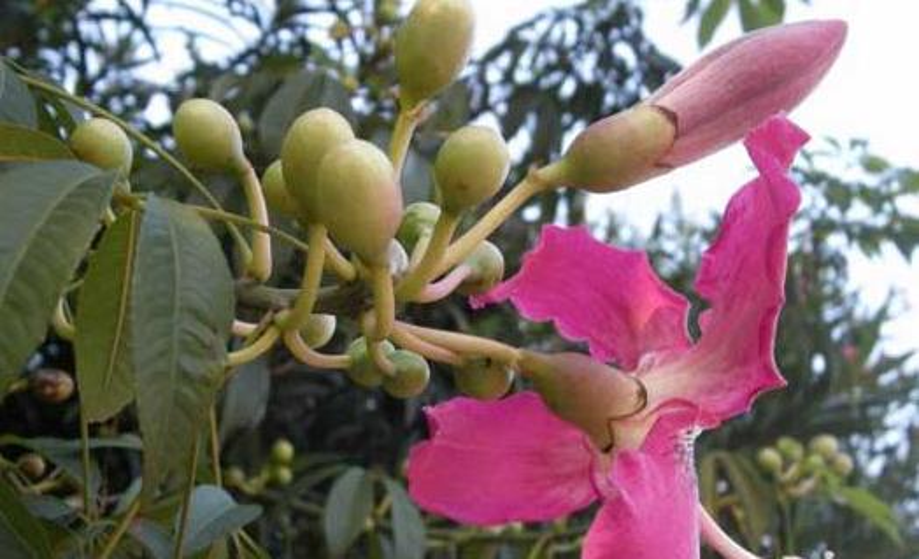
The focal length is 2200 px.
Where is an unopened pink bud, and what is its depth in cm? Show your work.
Position in the image: (746, 84)
Endpoints: (660, 162), (844, 25)
Size in the image = sqrt((844 - 660)**2 + (162 - 25)**2) = 229 px
Physical size ~ 5.4 cm
Depth = focal length * physical size / size in the image = 2200 * 5.4 / 229 = 51.9 cm
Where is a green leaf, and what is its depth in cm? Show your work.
Position in the image: (176, 333)
Endpoints: (144, 498), (179, 204)
Size in the image = sqrt((179 - 144)**2 + (498 - 204)**2) = 296 px
Physical size ~ 6.3 cm
Depth = focal length * physical size / size in the image = 2200 * 6.3 / 296 = 46.8 cm
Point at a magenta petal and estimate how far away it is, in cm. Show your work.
Position in the image: (744, 284)
Endpoints: (712, 421), (783, 120)
Size in the image = sqrt((783 - 712)**2 + (421 - 120)**2) = 309 px
Physical size ~ 7.4 cm
Depth = focal length * physical size / size in the image = 2200 * 7.4 / 309 = 52.7 cm
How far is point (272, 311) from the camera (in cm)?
52.0
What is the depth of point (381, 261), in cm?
49.5
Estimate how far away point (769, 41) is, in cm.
52.3
